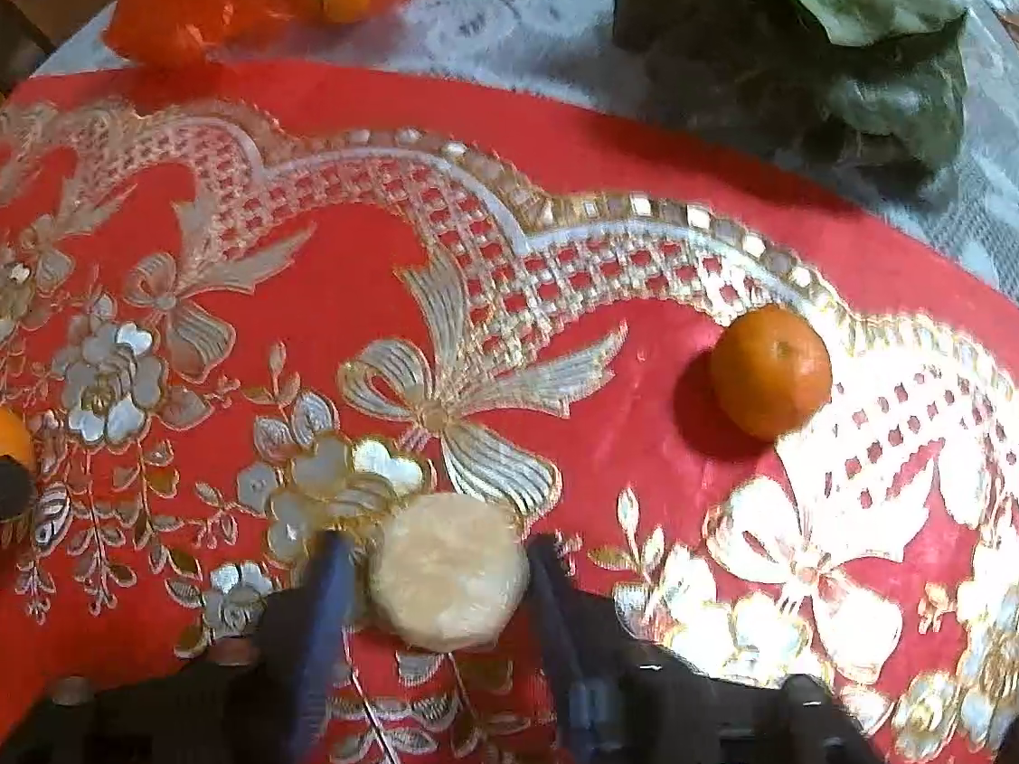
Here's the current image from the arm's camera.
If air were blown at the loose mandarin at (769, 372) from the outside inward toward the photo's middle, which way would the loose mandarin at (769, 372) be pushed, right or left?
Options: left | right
left
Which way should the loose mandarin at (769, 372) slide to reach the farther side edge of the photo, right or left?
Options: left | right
left
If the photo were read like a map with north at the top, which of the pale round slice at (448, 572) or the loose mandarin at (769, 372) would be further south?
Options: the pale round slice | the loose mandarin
the pale round slice
